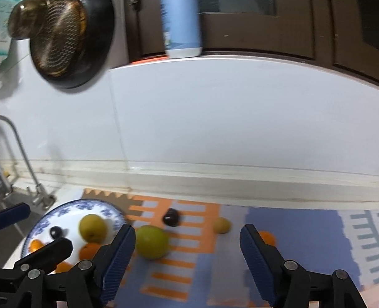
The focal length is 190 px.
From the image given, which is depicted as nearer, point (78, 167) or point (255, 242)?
point (255, 242)

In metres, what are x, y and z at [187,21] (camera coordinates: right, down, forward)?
(-0.002, -0.207, 0.244)

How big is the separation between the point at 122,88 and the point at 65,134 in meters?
0.19

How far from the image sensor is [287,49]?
279 millimetres

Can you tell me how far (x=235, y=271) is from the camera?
0.692 feet

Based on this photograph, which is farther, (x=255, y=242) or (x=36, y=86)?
(x=36, y=86)

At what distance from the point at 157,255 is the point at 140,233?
1.49 inches

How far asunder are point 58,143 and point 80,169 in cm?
9.2

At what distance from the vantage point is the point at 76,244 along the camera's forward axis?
25.1cm

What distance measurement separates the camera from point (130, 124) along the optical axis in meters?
0.34

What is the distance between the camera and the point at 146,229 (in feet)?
0.77

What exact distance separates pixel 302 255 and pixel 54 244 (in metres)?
0.30

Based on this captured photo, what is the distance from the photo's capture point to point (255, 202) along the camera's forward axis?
0.33 m

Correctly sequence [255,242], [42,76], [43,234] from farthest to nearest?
1. [42,76]
2. [43,234]
3. [255,242]

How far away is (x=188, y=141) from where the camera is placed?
0.33 meters

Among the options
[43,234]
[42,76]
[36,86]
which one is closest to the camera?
[43,234]

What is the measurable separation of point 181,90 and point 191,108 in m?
0.03

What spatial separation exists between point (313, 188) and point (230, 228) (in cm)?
18.2

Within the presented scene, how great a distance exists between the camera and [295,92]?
0.833 ft

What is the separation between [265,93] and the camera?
0.874 feet

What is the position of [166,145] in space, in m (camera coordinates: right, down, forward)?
(-0.041, -0.015, 0.342)

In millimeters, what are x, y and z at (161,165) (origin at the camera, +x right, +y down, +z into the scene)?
(-53, 21, 363)

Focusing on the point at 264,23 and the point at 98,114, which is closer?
the point at 264,23
